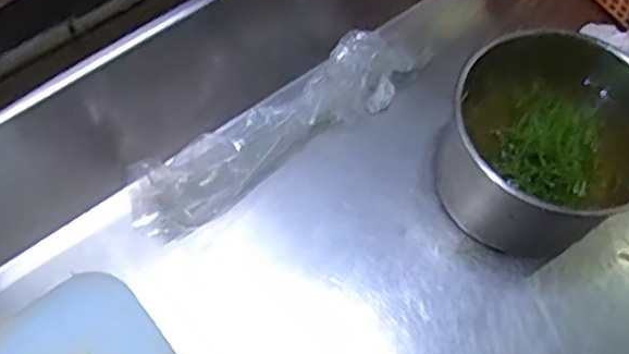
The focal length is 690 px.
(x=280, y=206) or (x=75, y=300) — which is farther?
(x=280, y=206)

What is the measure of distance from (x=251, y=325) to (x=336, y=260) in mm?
89

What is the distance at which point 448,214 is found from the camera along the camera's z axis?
1.910 ft

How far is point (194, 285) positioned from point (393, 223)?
0.569 feet

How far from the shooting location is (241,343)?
0.569m

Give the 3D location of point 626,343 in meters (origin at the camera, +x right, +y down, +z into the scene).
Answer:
(0.240, 0.129, 0.556)

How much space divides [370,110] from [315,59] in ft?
0.234

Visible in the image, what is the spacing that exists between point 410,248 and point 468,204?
61 mm

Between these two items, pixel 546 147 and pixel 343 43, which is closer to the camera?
pixel 546 147

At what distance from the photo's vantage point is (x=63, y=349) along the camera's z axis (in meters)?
0.477

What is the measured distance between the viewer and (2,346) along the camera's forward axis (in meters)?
0.479

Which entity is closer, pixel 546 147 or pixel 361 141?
pixel 546 147

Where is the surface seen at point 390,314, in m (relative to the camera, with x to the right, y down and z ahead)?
(0.059, 0.108, 0.550)

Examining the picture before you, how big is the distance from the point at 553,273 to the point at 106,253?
361 mm

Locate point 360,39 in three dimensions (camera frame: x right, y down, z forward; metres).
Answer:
(0.038, -0.116, 0.598)

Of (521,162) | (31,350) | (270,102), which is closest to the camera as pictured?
(31,350)

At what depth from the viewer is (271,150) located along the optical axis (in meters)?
0.568

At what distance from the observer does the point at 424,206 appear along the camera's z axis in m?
0.586

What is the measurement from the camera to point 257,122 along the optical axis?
0.585m

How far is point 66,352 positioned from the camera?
0.475 metres

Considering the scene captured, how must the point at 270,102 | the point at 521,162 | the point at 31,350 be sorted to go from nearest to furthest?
1. the point at 31,350
2. the point at 521,162
3. the point at 270,102

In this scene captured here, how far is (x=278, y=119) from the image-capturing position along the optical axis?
0.577m

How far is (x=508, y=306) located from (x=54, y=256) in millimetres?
359
